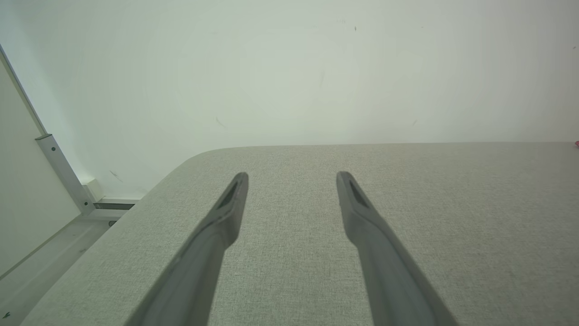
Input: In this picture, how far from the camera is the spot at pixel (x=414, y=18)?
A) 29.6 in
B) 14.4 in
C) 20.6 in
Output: C) 20.6 in
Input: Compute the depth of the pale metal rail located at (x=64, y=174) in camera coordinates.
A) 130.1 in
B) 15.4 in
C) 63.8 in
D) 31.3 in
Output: D) 31.3 in
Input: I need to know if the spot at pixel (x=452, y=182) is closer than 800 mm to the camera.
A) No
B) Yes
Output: B) Yes
